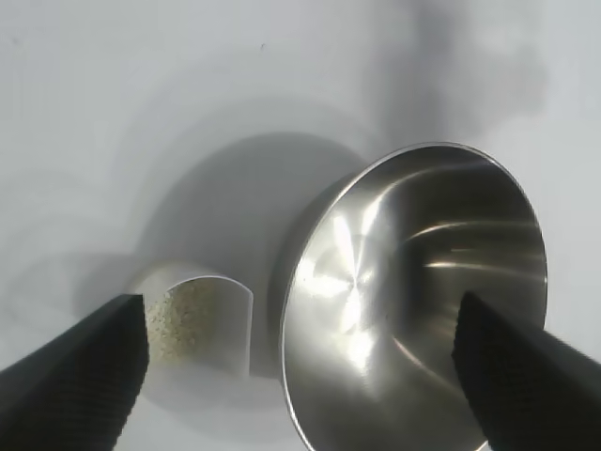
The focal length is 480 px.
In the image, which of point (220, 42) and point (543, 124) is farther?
point (543, 124)

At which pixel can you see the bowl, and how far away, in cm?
(423, 281), 37.9 cm

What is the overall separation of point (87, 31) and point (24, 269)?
14.3 cm

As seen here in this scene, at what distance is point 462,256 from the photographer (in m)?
0.362

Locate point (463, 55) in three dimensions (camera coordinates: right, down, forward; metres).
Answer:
(0.131, -0.130, 0.402)

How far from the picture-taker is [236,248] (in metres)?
0.337

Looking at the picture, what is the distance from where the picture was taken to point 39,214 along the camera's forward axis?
282 mm

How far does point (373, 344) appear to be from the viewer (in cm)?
38.3

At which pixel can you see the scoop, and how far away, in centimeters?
(203, 318), 32.3 centimeters

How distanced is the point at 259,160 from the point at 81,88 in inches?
4.63

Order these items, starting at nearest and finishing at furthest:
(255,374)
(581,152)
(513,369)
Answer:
(513,369) → (255,374) → (581,152)

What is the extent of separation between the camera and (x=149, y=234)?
12.22 inches

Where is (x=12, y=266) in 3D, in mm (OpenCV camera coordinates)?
(-168, 31, 279)

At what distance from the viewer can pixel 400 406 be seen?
0.347 m

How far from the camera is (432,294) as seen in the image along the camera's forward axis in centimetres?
37.7

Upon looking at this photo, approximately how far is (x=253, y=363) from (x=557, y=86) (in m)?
0.376

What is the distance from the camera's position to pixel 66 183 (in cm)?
28.7

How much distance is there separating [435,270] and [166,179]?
0.211 metres
